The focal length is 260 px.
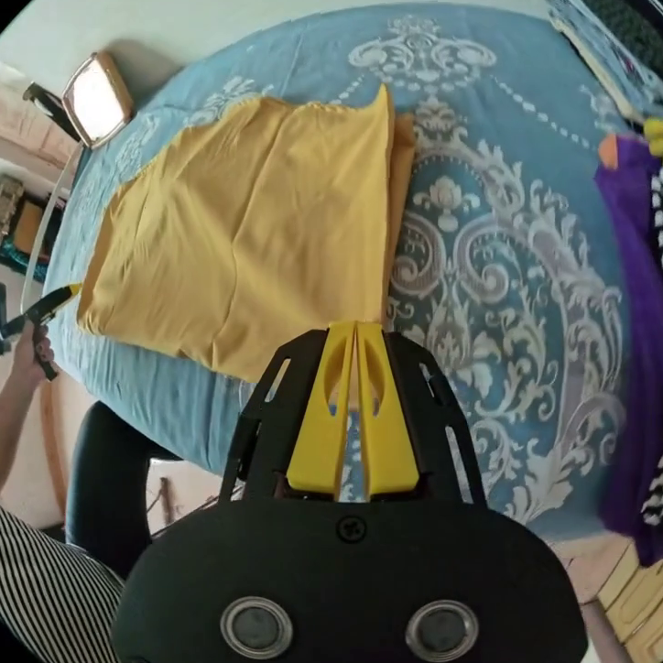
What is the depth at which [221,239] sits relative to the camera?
0.307 m

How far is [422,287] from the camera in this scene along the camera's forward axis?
0.233m

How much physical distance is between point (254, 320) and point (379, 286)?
14.5cm

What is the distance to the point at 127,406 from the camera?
1.175ft

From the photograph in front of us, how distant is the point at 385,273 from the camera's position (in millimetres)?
226

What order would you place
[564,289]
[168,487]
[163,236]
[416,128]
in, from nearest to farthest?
[564,289], [416,128], [163,236], [168,487]

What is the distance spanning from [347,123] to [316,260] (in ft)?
0.655

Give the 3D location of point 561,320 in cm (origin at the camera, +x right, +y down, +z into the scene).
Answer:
(21.8, -1.1, 18.3)

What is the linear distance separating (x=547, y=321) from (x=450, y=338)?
10.0cm

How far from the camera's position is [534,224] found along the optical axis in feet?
0.647

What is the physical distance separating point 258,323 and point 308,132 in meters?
0.262

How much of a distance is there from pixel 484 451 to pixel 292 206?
1.066 ft

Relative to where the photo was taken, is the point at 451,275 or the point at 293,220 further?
the point at 293,220

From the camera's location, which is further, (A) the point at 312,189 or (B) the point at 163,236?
(B) the point at 163,236

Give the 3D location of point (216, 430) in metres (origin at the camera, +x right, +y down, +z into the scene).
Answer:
(-0.141, 0.119, 0.285)

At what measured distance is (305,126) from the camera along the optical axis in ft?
0.956

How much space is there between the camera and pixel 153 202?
15.92 inches

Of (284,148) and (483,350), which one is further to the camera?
(284,148)

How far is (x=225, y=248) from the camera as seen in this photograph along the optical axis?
30.6cm

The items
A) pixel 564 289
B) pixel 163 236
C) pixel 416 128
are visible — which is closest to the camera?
pixel 564 289

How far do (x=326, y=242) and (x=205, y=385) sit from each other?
0.225m

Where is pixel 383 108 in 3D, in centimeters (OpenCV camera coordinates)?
(5.6, -26.7, 23.7)

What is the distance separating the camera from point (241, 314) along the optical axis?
29.0 centimetres
